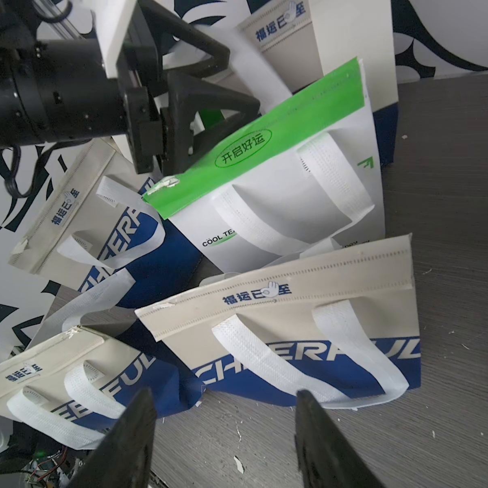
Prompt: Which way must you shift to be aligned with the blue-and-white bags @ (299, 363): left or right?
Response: Right.

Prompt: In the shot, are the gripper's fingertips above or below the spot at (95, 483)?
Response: Above.

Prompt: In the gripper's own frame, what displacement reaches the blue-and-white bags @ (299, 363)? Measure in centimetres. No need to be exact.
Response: Right: 6 cm, then down: 10 cm, then forward: 10 cm.

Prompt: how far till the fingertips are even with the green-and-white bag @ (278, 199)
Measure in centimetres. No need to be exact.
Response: Approx. 17 cm.

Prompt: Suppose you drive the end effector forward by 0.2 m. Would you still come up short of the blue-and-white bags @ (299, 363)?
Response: No.

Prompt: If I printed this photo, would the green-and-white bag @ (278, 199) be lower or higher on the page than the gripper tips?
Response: Higher.

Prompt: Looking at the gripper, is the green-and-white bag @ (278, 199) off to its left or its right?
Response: Right.

